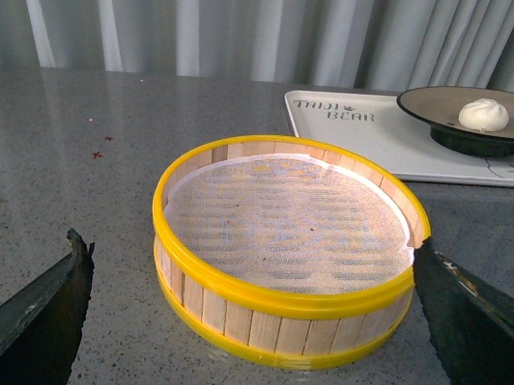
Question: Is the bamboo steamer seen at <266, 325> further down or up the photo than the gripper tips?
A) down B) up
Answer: A

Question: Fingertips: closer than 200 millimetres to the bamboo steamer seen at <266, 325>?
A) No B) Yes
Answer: B

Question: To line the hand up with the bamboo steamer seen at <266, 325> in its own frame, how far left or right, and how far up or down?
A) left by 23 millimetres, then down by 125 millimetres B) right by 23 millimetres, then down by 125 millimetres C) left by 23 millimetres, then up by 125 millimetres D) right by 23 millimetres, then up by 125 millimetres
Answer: B

